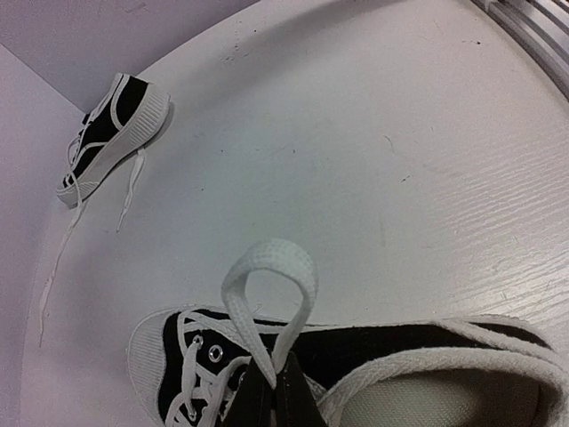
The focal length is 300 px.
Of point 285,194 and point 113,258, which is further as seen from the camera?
point 113,258

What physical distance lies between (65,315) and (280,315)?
301 millimetres

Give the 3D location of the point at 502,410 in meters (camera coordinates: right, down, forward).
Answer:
(0.089, 0.080, 0.078)

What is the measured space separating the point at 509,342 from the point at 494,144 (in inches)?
5.71

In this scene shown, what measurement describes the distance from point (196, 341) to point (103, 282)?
0.203 m

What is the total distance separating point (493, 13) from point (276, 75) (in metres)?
0.236

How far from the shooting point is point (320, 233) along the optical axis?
0.193m

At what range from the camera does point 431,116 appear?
0.190 meters

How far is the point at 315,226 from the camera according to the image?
197 millimetres

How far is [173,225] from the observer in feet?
0.868

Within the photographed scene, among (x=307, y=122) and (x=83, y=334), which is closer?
(x=307, y=122)

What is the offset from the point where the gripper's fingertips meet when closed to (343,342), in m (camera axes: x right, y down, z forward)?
(0.022, -0.006, 0.002)

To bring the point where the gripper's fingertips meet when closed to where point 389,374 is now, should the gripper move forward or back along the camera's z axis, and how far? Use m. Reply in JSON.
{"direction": "back", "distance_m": 0.018}

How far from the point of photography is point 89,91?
583 millimetres

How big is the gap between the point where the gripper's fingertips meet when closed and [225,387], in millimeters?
42

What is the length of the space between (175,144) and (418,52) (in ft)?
0.879

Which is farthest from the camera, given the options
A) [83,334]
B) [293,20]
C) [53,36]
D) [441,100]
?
[53,36]

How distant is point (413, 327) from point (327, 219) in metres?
0.109

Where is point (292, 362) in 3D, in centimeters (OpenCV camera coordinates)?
(0.4, 4.6, 8.3)

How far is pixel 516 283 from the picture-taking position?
0.122m

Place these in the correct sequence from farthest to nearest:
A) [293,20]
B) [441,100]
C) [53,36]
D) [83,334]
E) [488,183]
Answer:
[53,36] > [293,20] > [83,334] > [441,100] > [488,183]

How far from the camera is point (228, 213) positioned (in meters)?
0.238

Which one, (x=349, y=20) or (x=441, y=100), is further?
(x=349, y=20)

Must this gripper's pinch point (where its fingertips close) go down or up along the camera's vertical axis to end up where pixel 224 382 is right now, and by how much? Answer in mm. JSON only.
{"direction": "down", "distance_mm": 25}

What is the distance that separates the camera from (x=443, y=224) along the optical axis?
15.7 cm

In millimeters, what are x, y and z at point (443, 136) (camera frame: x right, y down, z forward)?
(112, -48, 179)

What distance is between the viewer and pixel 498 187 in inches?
5.80
